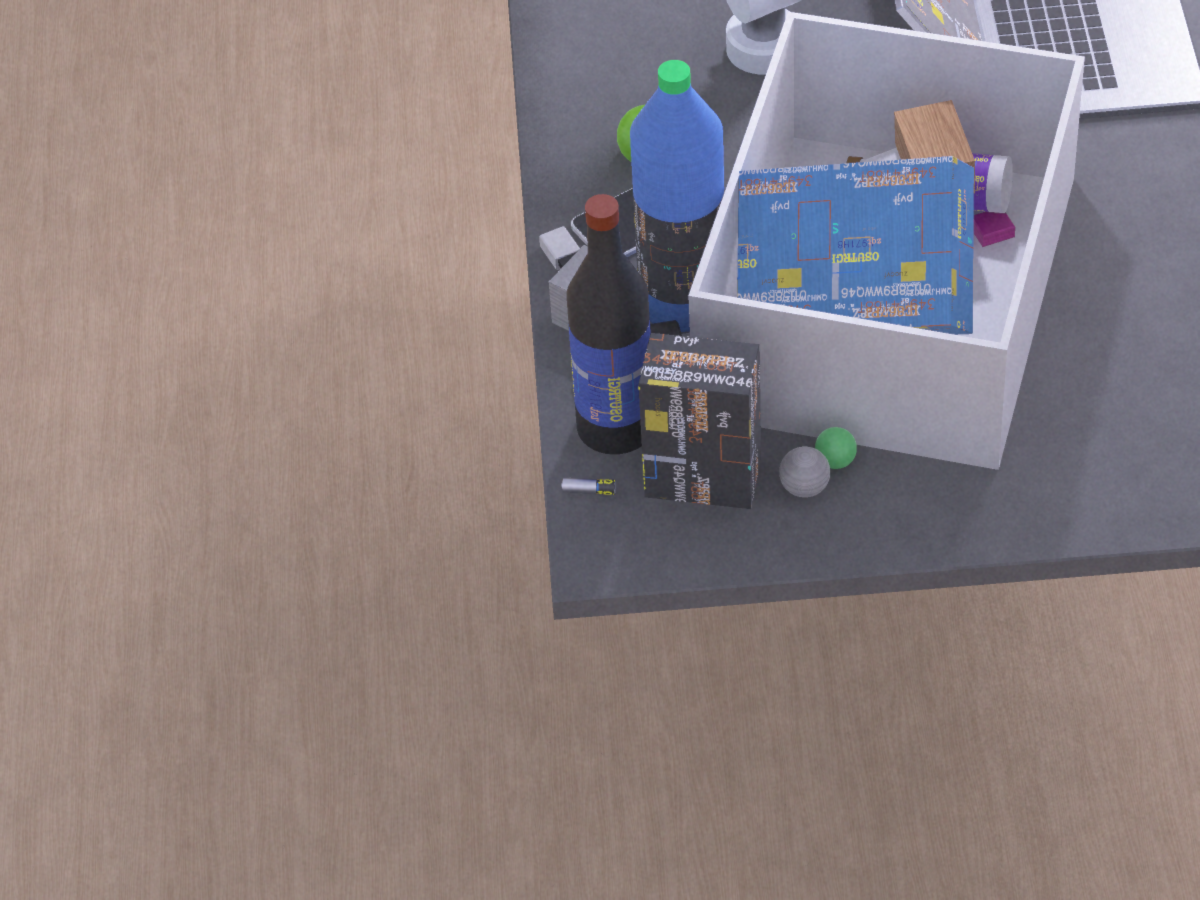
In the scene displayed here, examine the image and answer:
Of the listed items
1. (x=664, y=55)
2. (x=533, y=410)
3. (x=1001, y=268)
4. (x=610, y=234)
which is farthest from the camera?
(x=533, y=410)

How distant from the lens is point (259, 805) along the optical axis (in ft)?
12.899

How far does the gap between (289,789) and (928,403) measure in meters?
1.160

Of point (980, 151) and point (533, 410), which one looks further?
point (533, 410)

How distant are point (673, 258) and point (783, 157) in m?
0.262

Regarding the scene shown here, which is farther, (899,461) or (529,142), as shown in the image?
(529,142)

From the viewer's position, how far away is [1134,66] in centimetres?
349.2

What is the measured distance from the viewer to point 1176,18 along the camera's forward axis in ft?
11.604

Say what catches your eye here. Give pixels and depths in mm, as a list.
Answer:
- block (992,228): 3337 mm
- battery (589,486): 3153 mm

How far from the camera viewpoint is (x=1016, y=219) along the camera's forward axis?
11.050 feet

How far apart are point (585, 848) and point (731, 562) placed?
86.1 cm

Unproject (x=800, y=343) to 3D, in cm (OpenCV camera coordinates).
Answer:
(18.7, -9.9, 310.0)

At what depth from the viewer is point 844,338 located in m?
3.078

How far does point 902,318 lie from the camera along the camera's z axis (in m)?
3.106

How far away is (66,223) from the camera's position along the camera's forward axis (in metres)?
4.575

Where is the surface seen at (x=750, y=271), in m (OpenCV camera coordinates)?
(0.144, -0.171, 3.178)

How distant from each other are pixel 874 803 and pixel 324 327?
1.045 metres

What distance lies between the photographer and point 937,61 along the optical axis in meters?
3.324
